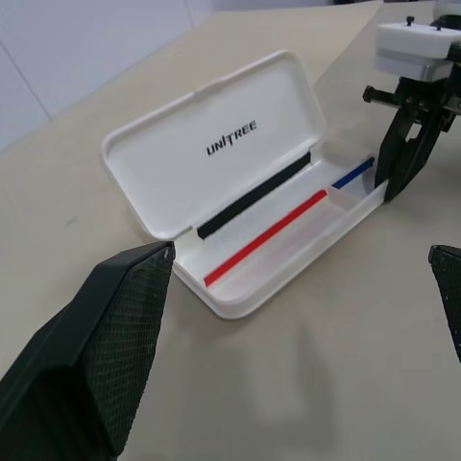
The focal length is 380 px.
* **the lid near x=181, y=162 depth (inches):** 11.1
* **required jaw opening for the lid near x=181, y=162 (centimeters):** 9.1
